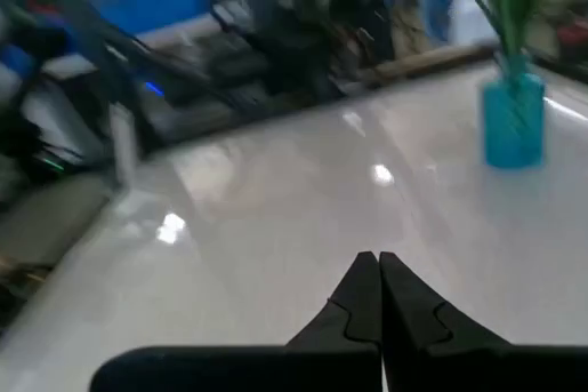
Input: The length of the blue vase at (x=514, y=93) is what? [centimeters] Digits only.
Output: 10.7
